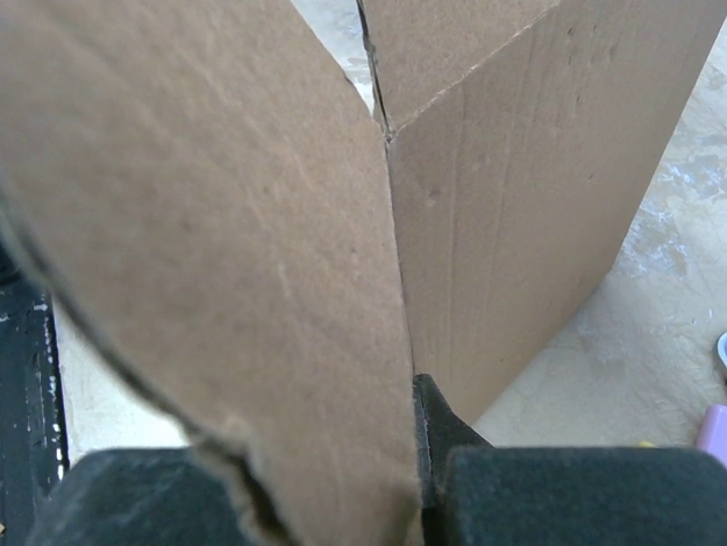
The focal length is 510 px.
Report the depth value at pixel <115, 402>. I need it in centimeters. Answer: I'd estimate 38.2 cm.
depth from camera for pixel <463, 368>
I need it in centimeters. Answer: 22.5 cm from the camera.
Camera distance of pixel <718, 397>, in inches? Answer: It's 11.2 in away.
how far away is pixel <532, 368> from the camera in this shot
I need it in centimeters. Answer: Roughly 32.1 cm from the viewpoint.
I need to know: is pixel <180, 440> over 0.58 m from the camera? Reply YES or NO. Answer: NO
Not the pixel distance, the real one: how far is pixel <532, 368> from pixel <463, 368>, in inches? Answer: Estimated: 4.6 in.
